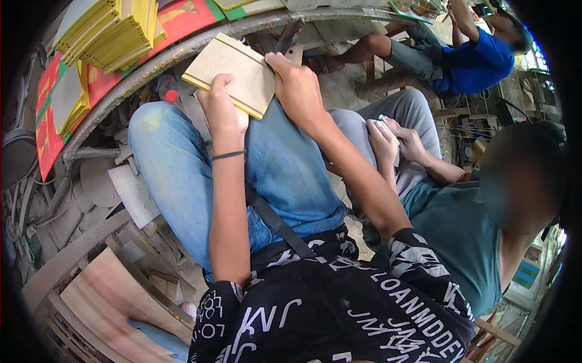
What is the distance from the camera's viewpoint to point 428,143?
19.65 inches

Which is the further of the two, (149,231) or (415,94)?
(149,231)

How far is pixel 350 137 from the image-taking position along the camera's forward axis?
418mm

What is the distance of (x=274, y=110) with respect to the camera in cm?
28.9

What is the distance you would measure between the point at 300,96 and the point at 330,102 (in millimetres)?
864

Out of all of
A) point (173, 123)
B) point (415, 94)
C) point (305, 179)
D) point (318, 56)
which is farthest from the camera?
point (318, 56)

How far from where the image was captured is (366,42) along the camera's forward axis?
535 mm

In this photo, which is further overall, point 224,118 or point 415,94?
point 415,94

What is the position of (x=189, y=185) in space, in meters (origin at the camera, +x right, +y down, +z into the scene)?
(-0.154, -0.001, 0.267)

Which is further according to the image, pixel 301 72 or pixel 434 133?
pixel 434 133

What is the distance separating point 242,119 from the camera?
257 millimetres

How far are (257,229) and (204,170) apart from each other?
14.8 cm

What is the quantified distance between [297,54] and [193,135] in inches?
20.83

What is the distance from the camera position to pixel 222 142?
0.776ft

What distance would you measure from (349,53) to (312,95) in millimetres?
691

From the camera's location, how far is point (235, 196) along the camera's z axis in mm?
273

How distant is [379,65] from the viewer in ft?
3.562

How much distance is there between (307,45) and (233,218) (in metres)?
0.697

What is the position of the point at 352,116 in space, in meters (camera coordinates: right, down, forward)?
(0.164, -0.177, 0.426)

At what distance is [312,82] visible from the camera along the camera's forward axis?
24.0cm

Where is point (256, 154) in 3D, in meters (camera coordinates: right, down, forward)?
(-0.054, -0.058, 0.329)

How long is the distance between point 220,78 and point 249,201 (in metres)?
0.244

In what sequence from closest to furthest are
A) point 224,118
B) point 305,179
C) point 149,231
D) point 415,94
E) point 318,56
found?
point 224,118, point 305,179, point 415,94, point 149,231, point 318,56
